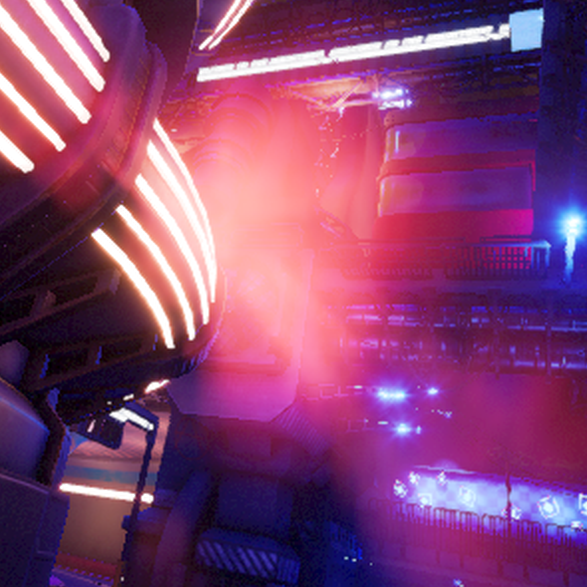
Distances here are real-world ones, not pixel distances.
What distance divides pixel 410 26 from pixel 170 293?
5713cm

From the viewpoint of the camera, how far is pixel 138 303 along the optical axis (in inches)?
137

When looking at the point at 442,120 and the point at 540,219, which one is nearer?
the point at 540,219

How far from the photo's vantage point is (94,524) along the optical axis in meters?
70.9

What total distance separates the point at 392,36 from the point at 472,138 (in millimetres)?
11134

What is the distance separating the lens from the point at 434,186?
4713 cm

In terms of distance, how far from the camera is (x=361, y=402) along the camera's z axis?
32.7 meters

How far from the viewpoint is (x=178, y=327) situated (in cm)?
396

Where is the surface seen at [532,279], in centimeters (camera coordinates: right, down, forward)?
(720, -56, 2088)

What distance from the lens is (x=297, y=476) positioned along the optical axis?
23.8 metres

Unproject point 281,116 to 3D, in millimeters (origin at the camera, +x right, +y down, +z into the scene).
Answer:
(-783, -9599, 33602)

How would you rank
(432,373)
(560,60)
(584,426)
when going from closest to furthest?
(560,60) → (432,373) → (584,426)

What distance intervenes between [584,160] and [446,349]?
26.9ft

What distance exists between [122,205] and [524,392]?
130ft

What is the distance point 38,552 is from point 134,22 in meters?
2.74

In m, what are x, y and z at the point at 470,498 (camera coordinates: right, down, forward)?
(9.22, 10.84, 37.16)

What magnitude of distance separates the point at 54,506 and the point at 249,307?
18110 mm

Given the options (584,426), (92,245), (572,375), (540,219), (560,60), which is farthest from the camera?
(584,426)

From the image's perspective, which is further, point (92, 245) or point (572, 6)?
point (572, 6)

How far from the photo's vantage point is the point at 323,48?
53074 millimetres

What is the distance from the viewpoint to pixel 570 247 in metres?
19.1

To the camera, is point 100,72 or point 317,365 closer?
point 100,72

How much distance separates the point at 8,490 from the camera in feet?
9.39
